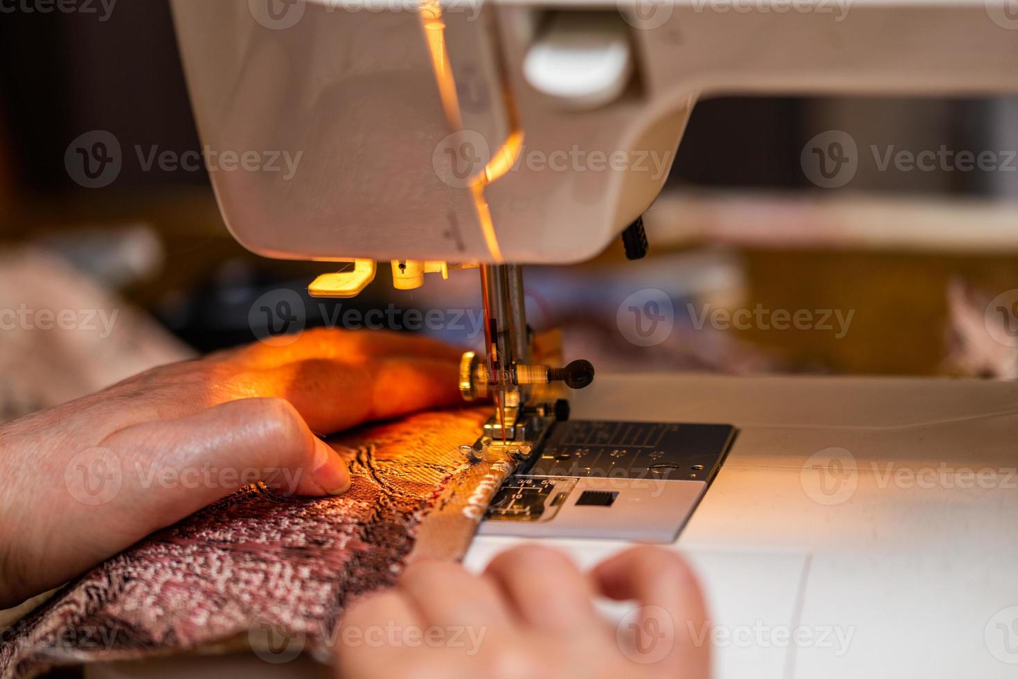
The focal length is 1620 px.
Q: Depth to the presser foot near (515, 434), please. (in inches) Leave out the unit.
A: 16.1
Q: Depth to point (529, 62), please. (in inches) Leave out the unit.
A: 13.4
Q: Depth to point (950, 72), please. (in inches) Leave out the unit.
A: 13.1
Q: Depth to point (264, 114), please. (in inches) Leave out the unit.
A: 14.3
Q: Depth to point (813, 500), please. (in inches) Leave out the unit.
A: 14.8
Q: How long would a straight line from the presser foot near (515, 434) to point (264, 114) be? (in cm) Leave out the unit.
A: 10.4
